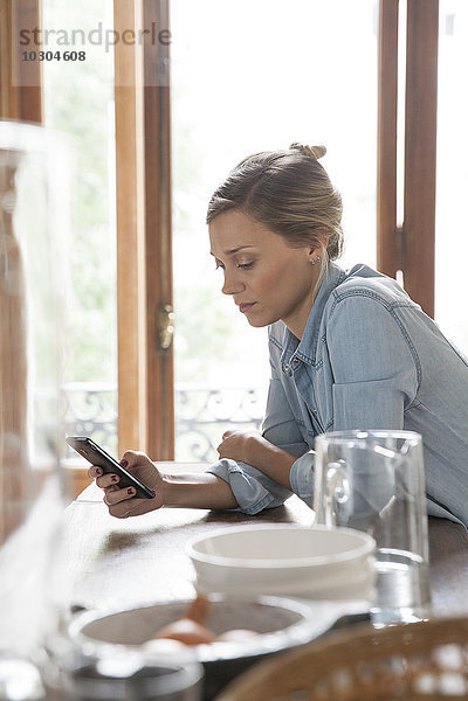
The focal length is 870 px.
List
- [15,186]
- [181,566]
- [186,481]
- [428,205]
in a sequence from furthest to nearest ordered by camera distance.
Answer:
[428,205] → [186,481] → [181,566] → [15,186]

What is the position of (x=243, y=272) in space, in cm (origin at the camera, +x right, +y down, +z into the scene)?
(2, -15, 167)

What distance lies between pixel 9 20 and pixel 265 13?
2.71ft

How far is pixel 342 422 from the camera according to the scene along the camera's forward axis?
4.31ft

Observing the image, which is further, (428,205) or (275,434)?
(428,205)

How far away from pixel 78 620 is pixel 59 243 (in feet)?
0.85

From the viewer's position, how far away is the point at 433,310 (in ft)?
9.28

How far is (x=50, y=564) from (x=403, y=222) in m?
2.51

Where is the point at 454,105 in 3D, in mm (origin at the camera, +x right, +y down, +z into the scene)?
(717, -797, 2826)

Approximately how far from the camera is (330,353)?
141cm

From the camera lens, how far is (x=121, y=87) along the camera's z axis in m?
2.81

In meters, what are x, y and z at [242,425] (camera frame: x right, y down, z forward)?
(0.03, 0.26, 2.95)

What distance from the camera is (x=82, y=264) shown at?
9.51 feet

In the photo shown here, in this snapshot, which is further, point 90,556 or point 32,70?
point 32,70

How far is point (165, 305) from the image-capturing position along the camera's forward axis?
2861 millimetres

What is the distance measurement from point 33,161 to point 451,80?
2.57m

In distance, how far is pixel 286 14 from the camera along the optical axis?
112 inches

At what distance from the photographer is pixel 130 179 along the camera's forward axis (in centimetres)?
283

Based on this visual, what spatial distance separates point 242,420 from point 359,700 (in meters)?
2.47

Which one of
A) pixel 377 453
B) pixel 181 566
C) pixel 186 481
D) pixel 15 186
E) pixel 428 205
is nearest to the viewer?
pixel 15 186

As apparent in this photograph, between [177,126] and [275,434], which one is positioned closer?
[275,434]

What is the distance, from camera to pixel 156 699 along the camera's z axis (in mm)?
386

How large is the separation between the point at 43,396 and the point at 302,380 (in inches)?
45.0
